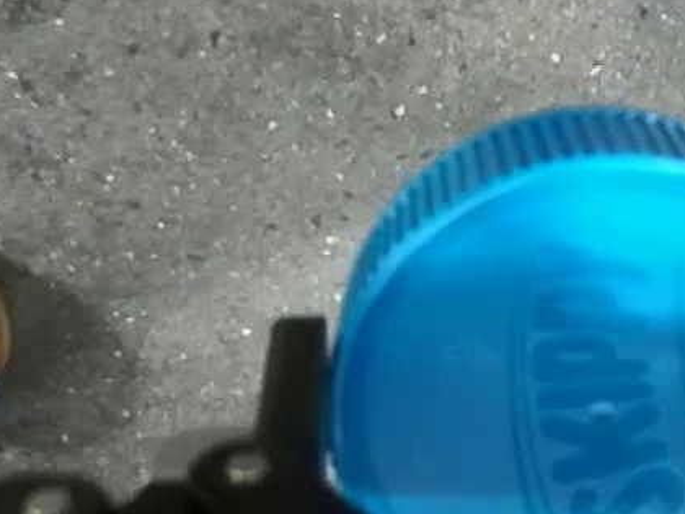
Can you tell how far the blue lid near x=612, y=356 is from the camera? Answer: 15.1 cm
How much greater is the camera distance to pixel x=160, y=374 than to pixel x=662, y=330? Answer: 25.5 cm
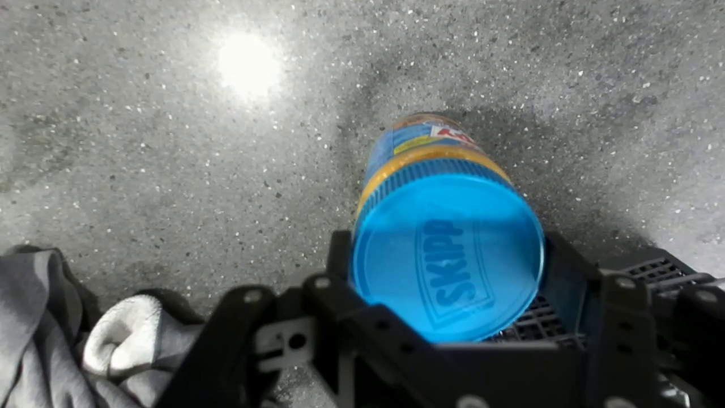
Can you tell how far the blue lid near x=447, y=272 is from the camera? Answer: 15.9 cm
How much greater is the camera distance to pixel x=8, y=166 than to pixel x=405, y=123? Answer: 5.7 cm
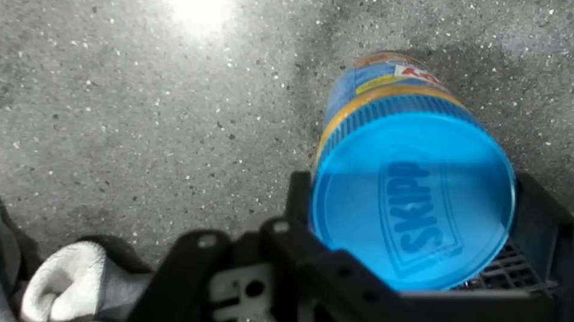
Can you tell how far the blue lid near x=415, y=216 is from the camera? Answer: 15.6 cm
